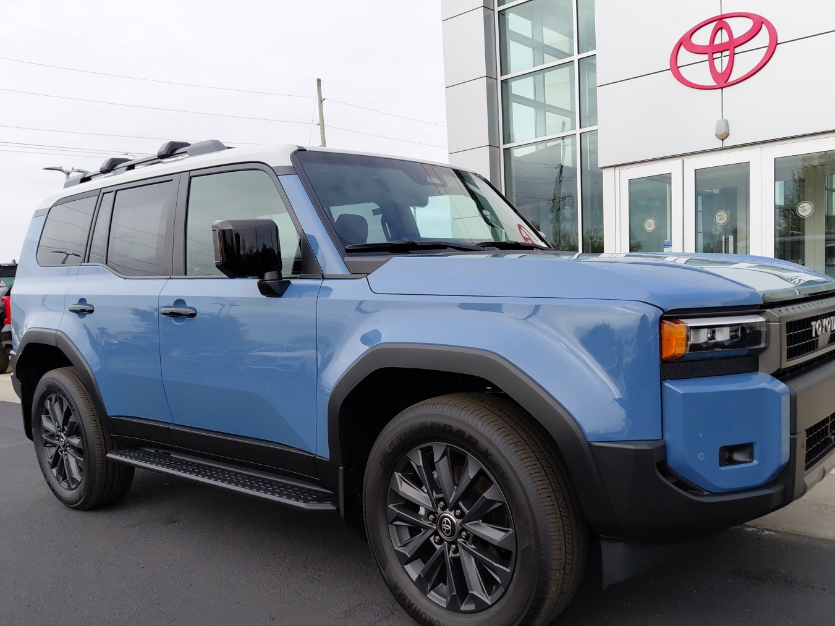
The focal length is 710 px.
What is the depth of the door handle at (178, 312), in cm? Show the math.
Edge pixels: (161, 312), (196, 312)
True size ≈ 15.8 cm
Size in the image = 196 - 161 = 35 px
Distance from the camera = focal length * true size / size in the image = 710 * 15.8 / 35 = 320.5 cm
